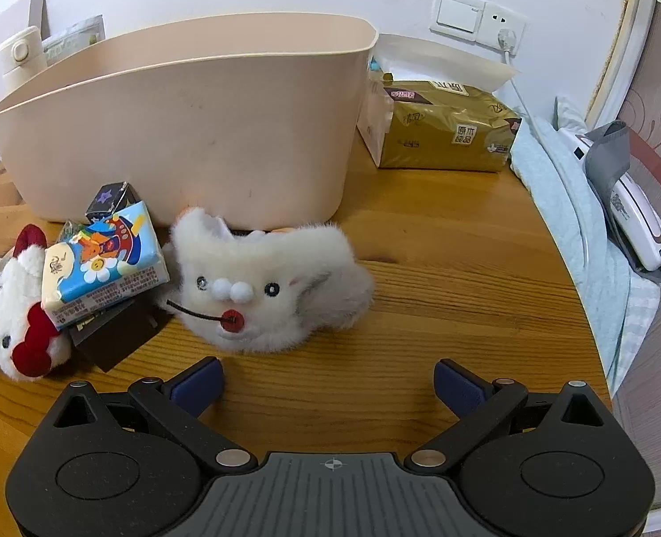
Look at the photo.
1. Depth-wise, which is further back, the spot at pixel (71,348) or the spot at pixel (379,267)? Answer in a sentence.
It's the spot at pixel (379,267).
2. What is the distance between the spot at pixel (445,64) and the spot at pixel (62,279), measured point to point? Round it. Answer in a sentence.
They're about 12 inches apart.
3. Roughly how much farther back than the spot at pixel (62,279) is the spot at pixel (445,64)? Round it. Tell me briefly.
Something like 5 inches.
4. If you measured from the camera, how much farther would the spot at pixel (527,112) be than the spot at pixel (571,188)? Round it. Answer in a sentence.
It's 3 inches deeper.
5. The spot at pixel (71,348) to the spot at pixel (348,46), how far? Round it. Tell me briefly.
Estimated: 12 inches.
